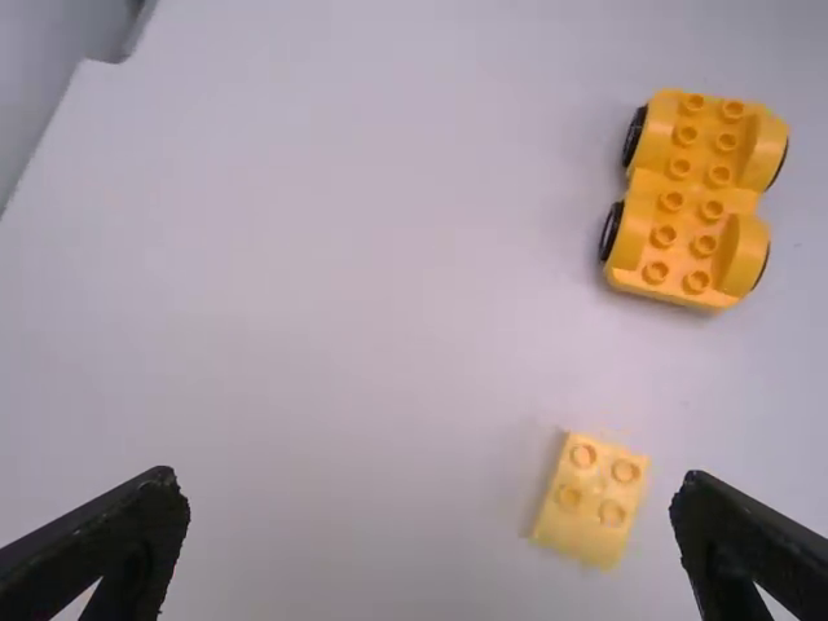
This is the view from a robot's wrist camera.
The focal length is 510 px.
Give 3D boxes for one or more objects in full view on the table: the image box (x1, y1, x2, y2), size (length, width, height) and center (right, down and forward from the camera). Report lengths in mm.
yellow toy block: [530, 432, 649, 569], [45, 33, 21], [68, 74, 196] mm
yellow toy block: [600, 89, 788, 310], [96, 60, 31], [117, -49, 214] mm

